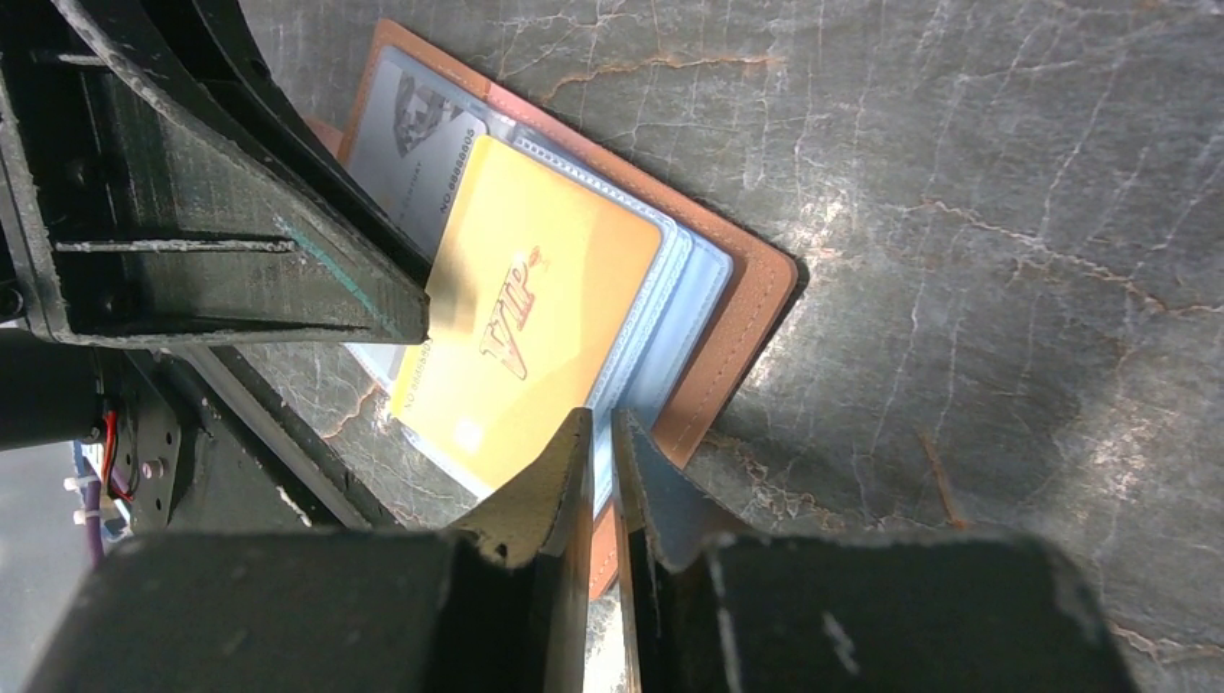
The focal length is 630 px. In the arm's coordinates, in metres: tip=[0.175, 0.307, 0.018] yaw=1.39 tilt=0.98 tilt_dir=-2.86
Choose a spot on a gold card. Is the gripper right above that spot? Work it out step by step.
Gold card: pixel (546, 251)
Going straight down, the gripper lands at: (629, 414)
Offset right in the image: about -0.014 m
Offset up in the image: about 0.040 m
Image right, in the arm's axes = (cos(yaw), sin(yaw)) = (cos(1.39), sin(1.39)) = (0.180, 0.984)
Image up, in the arm's axes = (-sin(yaw), cos(yaw)) = (-0.984, 0.180)
Move = offset right * image right + offset up * image up = -0.014 * (0.180, 0.984) + 0.040 * (-0.984, 0.180) = (-0.042, -0.007) m
Target = tip + move = (0.175, 0.307) + (-0.042, -0.007) = (0.133, 0.300) m
Distance to move = sqrt((-0.042)^2 + (-0.007)^2) = 0.043 m
Lined up (within 0.02 m)? 0.043 >= 0.02, so no
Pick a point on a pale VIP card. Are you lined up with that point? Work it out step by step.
Pale VIP card: pixel (419, 133)
Going straight down, the gripper lands at: (629, 414)
Offset right in the image: about -0.067 m
Offset up in the image: about 0.079 m
Image right, in the arm's axes = (cos(yaw), sin(yaw)) = (cos(1.39), sin(1.39)) = (0.180, 0.984)
Image up, in the arm's axes = (-sin(yaw), cos(yaw)) = (-0.984, 0.180)
Move = offset right * image right + offset up * image up = -0.067 * (0.180, 0.984) + 0.079 * (-0.984, 0.180) = (-0.090, -0.052) m
Target = tip + move = (0.175, 0.307) + (-0.090, -0.052) = (0.085, 0.255) m
Distance to move = sqrt((-0.090)^2 + (-0.052)^2) = 0.104 m
Lined up (within 0.02 m)? 0.104 >= 0.02, so no
